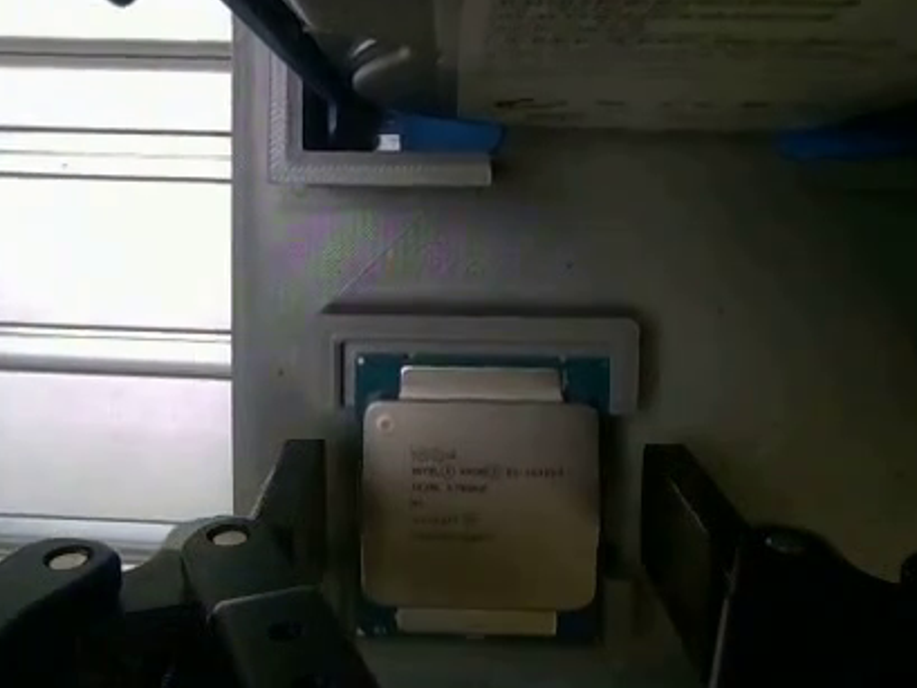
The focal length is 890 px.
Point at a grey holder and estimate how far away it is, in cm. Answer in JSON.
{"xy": [483, 341], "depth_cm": 15.9}
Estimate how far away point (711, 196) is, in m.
0.163
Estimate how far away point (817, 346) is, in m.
0.164
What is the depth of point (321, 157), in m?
0.131
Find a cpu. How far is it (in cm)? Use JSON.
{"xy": [483, 503], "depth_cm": 15.5}
